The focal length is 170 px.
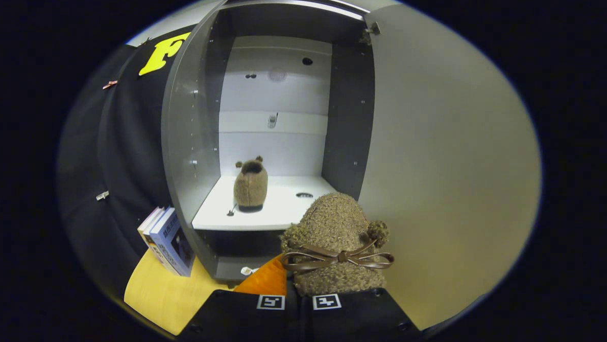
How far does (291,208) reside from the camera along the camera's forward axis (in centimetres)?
34.4

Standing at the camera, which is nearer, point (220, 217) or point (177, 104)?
point (177, 104)

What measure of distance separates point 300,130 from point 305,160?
11.8 centimetres

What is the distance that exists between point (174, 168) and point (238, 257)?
334 millimetres

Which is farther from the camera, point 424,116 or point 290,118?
point 290,118

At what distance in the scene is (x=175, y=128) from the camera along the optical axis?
0.195 m

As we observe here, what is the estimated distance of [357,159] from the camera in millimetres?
347

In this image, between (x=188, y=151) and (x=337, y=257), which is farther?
(x=188, y=151)

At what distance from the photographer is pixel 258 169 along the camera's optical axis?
39.6 cm

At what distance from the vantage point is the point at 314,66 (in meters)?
0.447

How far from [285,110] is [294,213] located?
0.353 m

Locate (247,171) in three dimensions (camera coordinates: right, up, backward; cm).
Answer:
(-13.7, 0.1, -39.3)

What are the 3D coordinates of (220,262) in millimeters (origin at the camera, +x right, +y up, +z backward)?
(-225, -280, -348)

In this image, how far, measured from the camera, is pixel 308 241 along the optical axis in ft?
0.392

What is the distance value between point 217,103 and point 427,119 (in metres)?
0.485

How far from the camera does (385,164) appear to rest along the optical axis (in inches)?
9.96

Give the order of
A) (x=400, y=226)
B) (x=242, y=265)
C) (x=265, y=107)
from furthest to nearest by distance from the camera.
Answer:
(x=265, y=107), (x=242, y=265), (x=400, y=226)

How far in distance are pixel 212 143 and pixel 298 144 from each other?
0.265 meters

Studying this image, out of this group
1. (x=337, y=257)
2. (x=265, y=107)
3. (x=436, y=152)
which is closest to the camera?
(x=337, y=257)

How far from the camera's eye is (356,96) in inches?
13.08

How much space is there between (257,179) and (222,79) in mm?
374

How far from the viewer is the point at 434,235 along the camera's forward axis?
0.148 meters

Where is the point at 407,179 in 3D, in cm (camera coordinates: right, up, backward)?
(14.9, -1.2, -20.7)
